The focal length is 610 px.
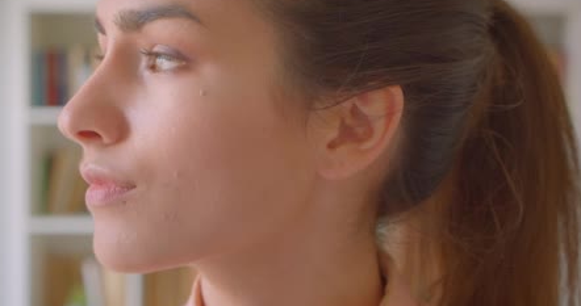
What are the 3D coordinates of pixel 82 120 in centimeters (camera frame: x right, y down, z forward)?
(-21, -3, 62)

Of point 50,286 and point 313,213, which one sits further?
point 50,286

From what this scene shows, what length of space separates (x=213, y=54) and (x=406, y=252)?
57 cm

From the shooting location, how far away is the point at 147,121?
631 millimetres

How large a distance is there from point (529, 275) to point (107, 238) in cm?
65

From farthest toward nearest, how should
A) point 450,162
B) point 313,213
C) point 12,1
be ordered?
point 12,1 → point 450,162 → point 313,213

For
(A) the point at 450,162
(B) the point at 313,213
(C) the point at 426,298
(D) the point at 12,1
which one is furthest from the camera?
(D) the point at 12,1

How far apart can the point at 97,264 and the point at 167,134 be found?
5.70ft

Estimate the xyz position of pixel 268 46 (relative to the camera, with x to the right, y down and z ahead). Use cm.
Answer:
(-2, -12, 66)

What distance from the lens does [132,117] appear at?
640mm

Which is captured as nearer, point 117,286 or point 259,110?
point 259,110

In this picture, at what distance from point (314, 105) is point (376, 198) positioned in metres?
0.20

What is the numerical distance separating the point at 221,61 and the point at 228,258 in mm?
226

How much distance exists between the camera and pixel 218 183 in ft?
2.07

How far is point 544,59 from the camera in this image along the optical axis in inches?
36.2

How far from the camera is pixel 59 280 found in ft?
7.49

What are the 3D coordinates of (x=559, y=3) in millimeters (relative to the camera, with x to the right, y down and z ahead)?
(962, -537, 2180)

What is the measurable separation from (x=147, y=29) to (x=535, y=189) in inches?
24.7

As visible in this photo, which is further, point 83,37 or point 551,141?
point 83,37

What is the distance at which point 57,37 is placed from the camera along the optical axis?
234 centimetres

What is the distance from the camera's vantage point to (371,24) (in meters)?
0.69

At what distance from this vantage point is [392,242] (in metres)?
1.00

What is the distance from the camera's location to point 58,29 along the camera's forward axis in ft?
7.67
